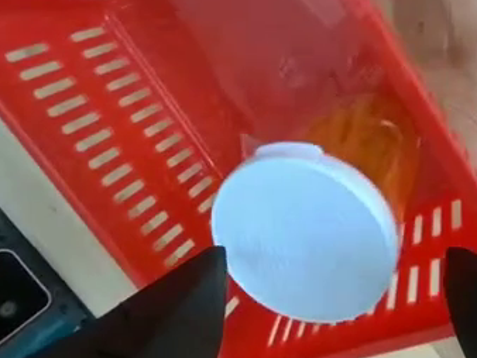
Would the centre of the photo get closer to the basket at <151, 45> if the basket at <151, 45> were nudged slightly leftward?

no

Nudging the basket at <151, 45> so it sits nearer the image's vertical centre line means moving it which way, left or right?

right

